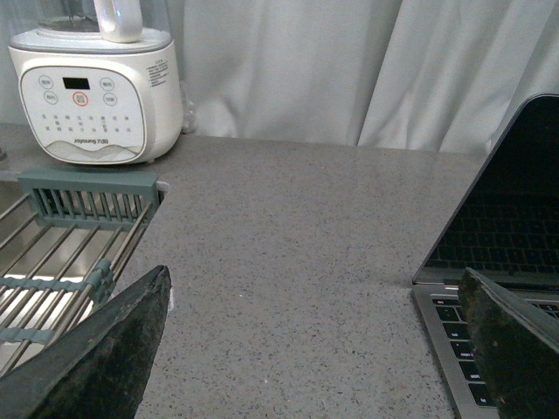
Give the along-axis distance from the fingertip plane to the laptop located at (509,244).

7.1 inches

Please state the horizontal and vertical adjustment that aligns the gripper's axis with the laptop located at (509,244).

Right by 7.9 inches, down by 4.5 inches

